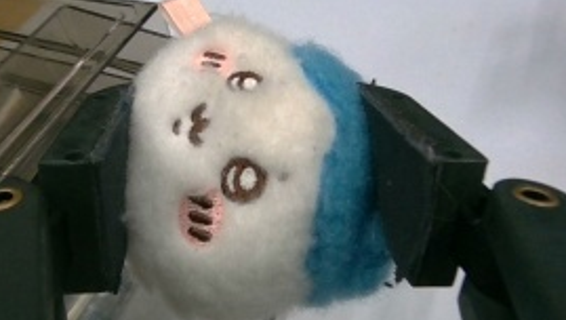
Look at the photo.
Which sits in front relative to the camera, the spot at 529,314 or the spot at 411,318?
the spot at 529,314
Which sits in front relative to the camera, the spot at 476,177 or the spot at 15,7?
the spot at 476,177
Which sits in front relative to the camera, the spot at 470,108 or the spot at 314,232?
the spot at 314,232
Distance of the spot at 550,196 from the lens?
0.078 m
What's the length of the vector from the spot at 314,232 to the spot at 15,7?
0.188 m
